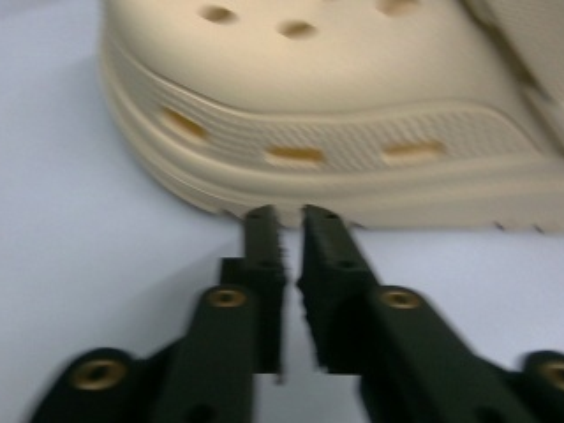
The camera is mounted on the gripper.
Seen from the camera, the spot at pixel <233, 251> lies at a depth of 15 cm.
The range from the camera to the spot at pixel <476, 99> is 12 cm.
Taking depth into account, the spot at pixel <249, 279> and the spot at pixel <233, 251> are 7 cm apart.
Seen from the camera, the spot at pixel <519, 192> lies at a depth of 14 cm.
The distance from the camera to the spot at pixel <131, 96> is 12 cm.
The estimated depth of the spot at pixel <249, 279> from the camera is 8 cm.
Of the spot at pixel <351, 215> and the spot at pixel <238, 34>, the camera is farther from the spot at pixel <351, 215>.
